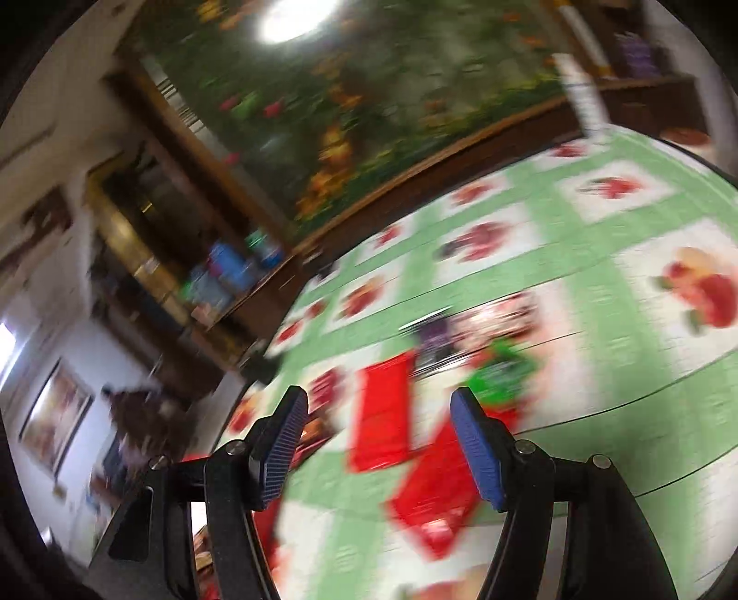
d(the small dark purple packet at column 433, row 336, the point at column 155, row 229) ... 247cm
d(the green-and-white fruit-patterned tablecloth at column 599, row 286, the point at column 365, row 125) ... 121cm
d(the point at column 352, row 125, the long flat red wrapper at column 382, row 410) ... 124cm
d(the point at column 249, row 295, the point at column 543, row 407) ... 164cm
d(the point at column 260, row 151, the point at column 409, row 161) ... 76cm
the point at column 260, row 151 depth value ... 119cm
